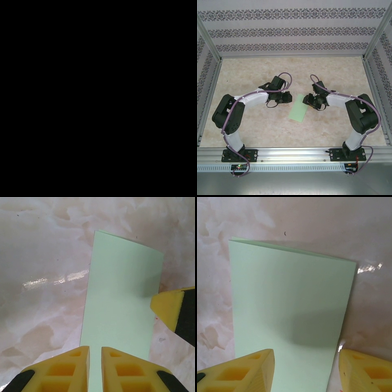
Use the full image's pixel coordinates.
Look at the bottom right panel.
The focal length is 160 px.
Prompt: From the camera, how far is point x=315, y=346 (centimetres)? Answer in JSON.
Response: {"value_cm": 10.1}

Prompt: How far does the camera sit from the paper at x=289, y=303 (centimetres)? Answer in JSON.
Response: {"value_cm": 10.4}

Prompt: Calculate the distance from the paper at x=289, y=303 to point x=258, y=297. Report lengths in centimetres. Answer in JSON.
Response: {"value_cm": 2.8}

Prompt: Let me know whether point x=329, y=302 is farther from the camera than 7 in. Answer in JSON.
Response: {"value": false}

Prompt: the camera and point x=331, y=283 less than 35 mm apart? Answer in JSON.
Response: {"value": false}

